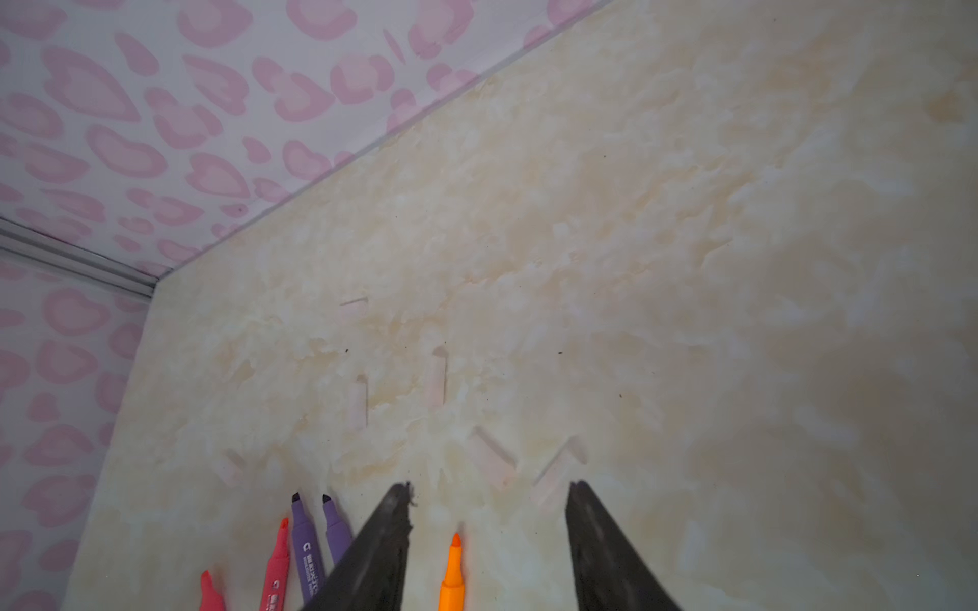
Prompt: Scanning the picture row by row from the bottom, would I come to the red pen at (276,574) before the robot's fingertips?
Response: yes

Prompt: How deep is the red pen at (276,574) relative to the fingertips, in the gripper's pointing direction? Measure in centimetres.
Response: 9.2

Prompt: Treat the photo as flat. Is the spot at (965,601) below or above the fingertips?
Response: below

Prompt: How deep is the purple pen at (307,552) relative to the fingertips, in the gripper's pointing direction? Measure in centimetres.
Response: 9.5

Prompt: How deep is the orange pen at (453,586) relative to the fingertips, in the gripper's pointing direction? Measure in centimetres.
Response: 5.5

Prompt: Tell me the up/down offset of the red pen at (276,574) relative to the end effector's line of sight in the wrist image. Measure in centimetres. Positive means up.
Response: -20.9

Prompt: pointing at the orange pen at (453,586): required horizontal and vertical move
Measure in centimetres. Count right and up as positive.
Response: (-1.9, -15.3)

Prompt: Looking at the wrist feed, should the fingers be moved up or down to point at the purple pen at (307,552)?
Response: down

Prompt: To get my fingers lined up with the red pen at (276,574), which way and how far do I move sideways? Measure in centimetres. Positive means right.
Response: -16.3

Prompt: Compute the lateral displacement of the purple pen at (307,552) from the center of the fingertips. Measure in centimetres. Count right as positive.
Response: -13.5

